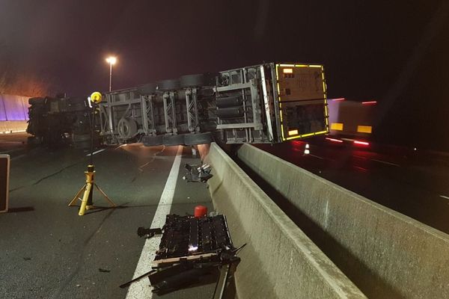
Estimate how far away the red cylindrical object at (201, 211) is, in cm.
655.9
